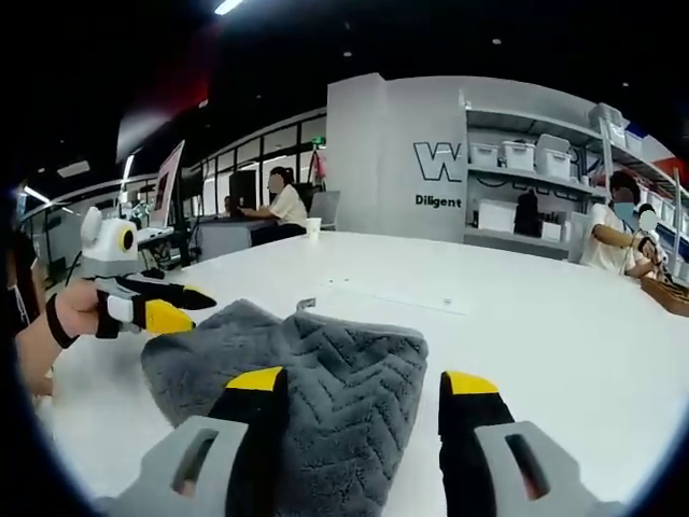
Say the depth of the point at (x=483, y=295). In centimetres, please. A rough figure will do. 41 cm
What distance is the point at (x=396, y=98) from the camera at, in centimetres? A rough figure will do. 199 cm
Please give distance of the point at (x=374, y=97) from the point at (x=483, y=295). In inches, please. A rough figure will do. 105 in
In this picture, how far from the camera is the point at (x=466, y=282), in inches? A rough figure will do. 19 in
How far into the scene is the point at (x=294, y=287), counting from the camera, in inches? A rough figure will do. 18 in
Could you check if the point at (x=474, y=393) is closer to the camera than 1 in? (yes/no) no
